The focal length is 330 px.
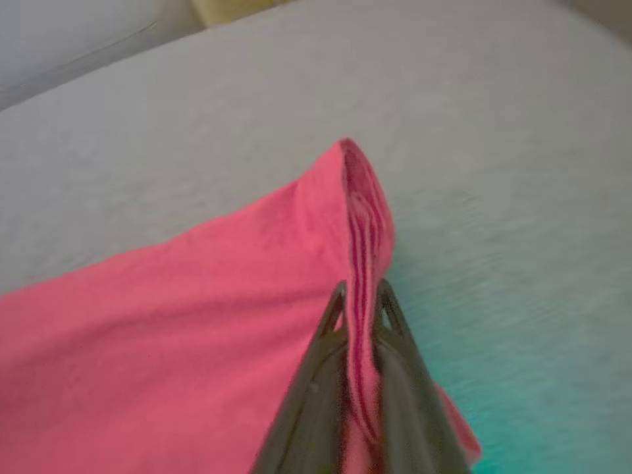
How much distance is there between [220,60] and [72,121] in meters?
0.108

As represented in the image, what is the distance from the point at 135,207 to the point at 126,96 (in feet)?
0.371

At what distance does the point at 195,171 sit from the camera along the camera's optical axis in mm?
187

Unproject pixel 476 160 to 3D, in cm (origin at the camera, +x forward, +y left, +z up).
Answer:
(15.6, -8.0, 3.8)

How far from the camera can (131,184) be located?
0.191m

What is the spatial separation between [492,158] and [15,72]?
1.777 ft

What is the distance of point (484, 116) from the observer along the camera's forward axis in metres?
0.171

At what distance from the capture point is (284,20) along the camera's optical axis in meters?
0.284

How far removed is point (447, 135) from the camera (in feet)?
0.555

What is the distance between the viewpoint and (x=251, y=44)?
0.862 ft

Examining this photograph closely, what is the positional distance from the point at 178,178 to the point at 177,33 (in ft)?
1.317

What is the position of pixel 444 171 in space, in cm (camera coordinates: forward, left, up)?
(15.7, -6.3, 3.2)

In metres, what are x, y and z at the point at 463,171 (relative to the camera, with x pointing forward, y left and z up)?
(0.154, -0.072, 0.032)

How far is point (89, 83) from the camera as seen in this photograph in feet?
0.901

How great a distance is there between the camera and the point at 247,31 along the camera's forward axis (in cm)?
28.2

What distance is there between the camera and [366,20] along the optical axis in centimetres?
25.5

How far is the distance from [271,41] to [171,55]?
8.2 centimetres
